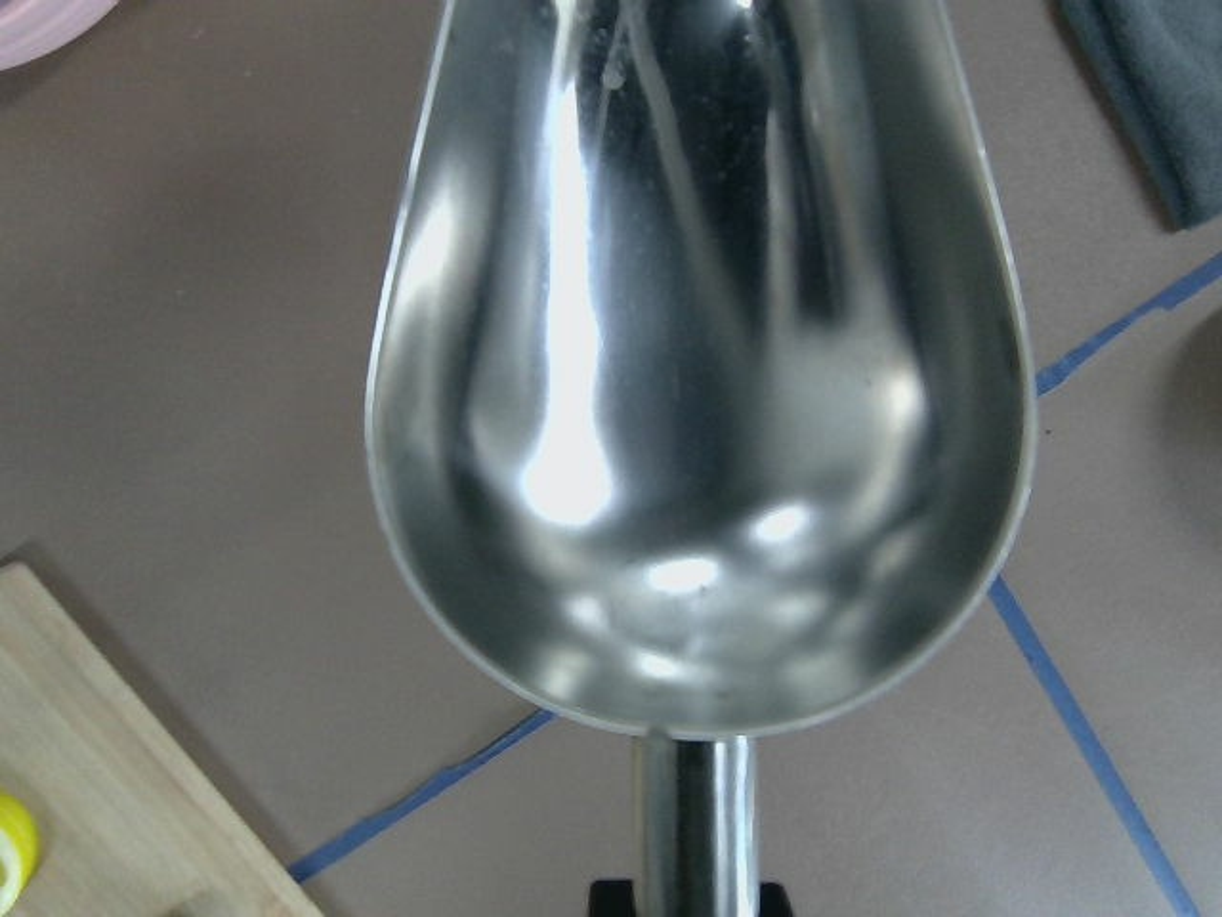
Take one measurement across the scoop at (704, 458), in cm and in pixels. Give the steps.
Real span ≈ 12.9 cm
Edges: (369, 458), (1030, 458)
Apparent span = 1030 − 369 = 661 px
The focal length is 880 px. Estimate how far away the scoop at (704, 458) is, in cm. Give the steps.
Depth = focal length × real span ÷ apparent span = 880 × 12.9 ÷ 661 = 17.2 cm
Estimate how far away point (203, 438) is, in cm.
36.2
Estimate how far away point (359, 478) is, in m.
0.37
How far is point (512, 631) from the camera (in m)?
0.15
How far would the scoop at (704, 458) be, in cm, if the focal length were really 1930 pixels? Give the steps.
Depth = focal length × real span ÷ apparent span = 1930 × 12.9 ÷ 661 = 37.7 cm
